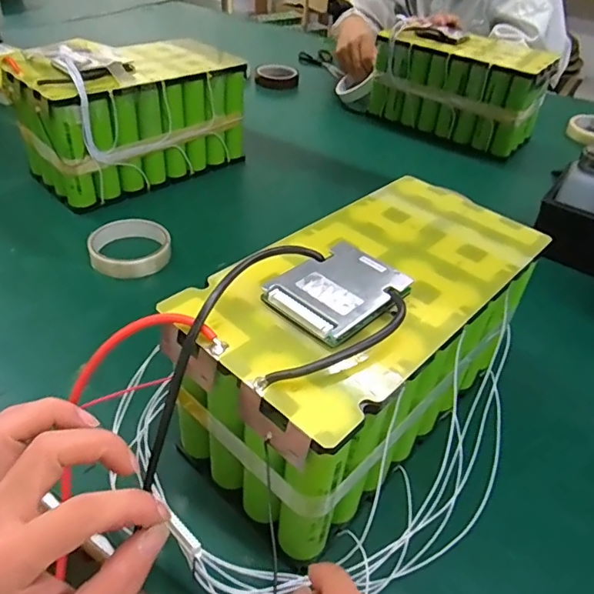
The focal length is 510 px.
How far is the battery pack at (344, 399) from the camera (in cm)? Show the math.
Edges: (471, 200), (216, 484)
True size ≈ 28.7 cm
Size in the image = √((471 − 216)² + (484 − 200)²) = 382 px
Depth = focal length × true size / size in the image = 510 × 28.7 / 382 = 38.3 cm
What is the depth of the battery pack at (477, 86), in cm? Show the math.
Edges: (377, 59), (542, 104)
True size ≈ 29.5 cm
Size in the image = √((542 − 377)² + (104 − 59)²) = 171 px
Depth = focal length × true size / size in the image = 510 × 29.5 / 171 = 88.0 cm
